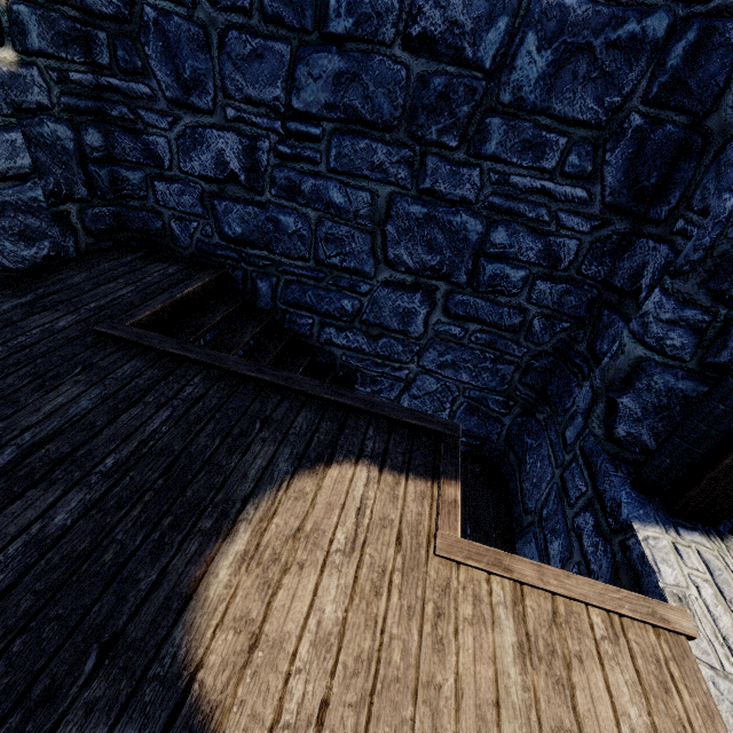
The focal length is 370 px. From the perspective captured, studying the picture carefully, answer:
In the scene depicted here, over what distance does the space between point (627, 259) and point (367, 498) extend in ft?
11.3

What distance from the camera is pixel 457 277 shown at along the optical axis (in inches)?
169

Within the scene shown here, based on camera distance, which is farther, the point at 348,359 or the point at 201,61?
the point at 348,359

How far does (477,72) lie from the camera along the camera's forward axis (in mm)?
3305

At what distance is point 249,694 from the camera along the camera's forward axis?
152 centimetres

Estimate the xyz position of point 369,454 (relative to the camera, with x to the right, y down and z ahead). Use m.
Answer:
(0.02, 0.65, 2.73)

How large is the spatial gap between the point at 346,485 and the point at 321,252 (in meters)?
3.01

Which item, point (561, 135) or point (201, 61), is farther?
point (201, 61)

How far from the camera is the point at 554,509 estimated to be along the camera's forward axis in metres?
3.80

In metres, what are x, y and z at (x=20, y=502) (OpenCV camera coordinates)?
(-1.87, 0.73, 1.97)

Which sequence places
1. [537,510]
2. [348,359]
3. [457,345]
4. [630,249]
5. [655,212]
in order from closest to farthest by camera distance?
1. [655,212]
2. [630,249]
3. [537,510]
4. [457,345]
5. [348,359]

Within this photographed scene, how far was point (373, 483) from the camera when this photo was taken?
8.25 ft

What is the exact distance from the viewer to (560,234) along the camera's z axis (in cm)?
383

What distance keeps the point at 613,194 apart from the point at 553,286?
1002 millimetres

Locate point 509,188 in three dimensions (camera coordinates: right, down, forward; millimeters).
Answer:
(1445, -1805, 3715)

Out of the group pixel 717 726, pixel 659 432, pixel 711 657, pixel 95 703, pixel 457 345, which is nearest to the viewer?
pixel 95 703

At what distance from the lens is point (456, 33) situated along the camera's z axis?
3199 mm

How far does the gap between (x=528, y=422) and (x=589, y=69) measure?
3.73 m

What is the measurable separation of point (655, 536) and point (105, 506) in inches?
142

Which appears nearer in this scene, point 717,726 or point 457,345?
point 717,726

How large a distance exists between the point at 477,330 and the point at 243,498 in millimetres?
3406

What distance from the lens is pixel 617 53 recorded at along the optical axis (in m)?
3.05

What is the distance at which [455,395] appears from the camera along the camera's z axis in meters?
5.15
